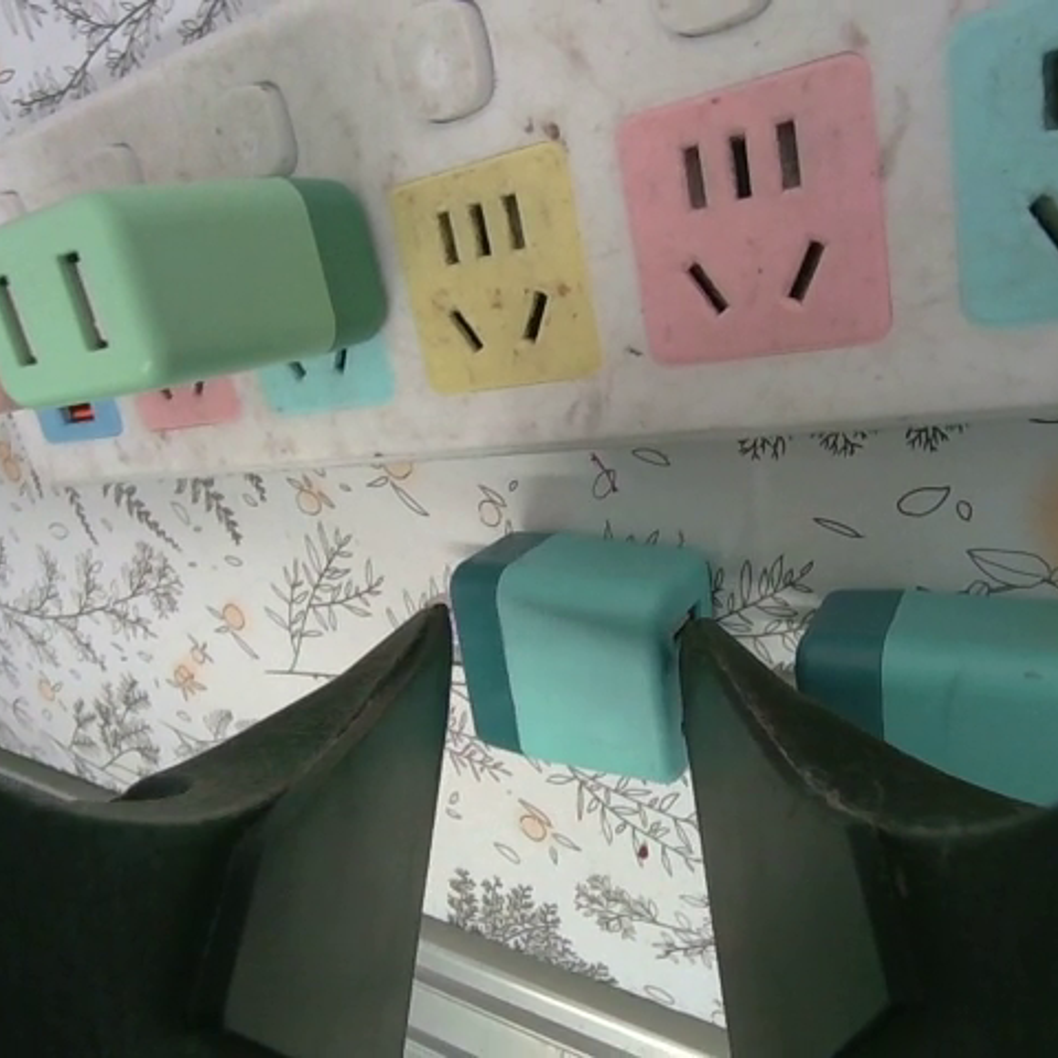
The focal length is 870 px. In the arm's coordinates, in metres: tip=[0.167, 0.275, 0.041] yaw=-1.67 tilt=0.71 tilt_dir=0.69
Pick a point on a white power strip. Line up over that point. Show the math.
White power strip: pixel (594, 91)
Going straight down, the gripper lands at: (580, 625)
Gap right in the picture ~ 0.004 m
Gap up in the picture ~ 0.085 m
Picture right, in the arm's axes = (cos(yaw), sin(yaw)) = (cos(-1.67), sin(-1.67)) = (-0.099, -0.995)
Picture up, in the arm's axes = (-sin(yaw), cos(yaw)) = (0.995, -0.099)
Move = gap right * picture right + gap up * picture up = 0.004 * (-0.099, -0.995) + 0.085 * (0.995, -0.099) = (0.084, -0.012) m
New position = tip + move = (0.167, 0.275) + (0.084, -0.012) = (0.251, 0.263) m
Distance to move = sqrt(0.084**2 + (-0.012)**2) = 0.085 m
Lined up to begin with (within 0.02 m)? 0.085 >= 0.02, so no
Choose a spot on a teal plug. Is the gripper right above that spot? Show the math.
Teal plug: pixel (602, 657)
Going straight down, the gripper lands at: (580, 625)
Gap right in the picture ~ 0.004 m
Gap up in the picture ~ -0.006 m
Picture right, in the arm's axes = (cos(yaw), sin(yaw)) = (cos(-1.67), sin(-1.67)) = (-0.099, -0.995)
Picture up, in the arm's axes = (-sin(yaw), cos(yaw)) = (0.995, -0.099)
Move = gap right * picture right + gap up * picture up = 0.004 * (-0.099, -0.995) + (-0.006) * (0.995, -0.099) = (-0.006, -0.003) m
New position = tip + move = (0.167, 0.275) + (-0.006, -0.003) = (0.161, 0.272) m
Distance to move = sqrt((-0.006)**2 + (-0.003)**2) = 0.007 m
Lined up (within 0.02 m)? 0.007 < 0.02, so yes
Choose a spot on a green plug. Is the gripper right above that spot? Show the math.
Green plug: pixel (153, 287)
Going straight down, the gripper lands at: (580, 625)
Gap right in the picture ~ -0.034 m
Gap up in the picture ~ 0.061 m
Picture right, in the arm's axes = (cos(yaw), sin(yaw)) = (cos(-1.67), sin(-1.67)) = (-0.099, -0.995)
Picture up, in the arm's axes = (-sin(yaw), cos(yaw)) = (0.995, -0.099)
Move = gap right * picture right + gap up * picture up = -0.034 * (-0.099, -0.995) + 0.061 * (0.995, -0.099) = (0.064, 0.028) m
New position = tip + move = (0.167, 0.275) + (0.064, 0.028) = (0.231, 0.303) m
Distance to move = sqrt(0.064**2 + 0.028**2) = 0.070 m
Lined up (within 0.02 m)? 0.070 >= 0.02, so no
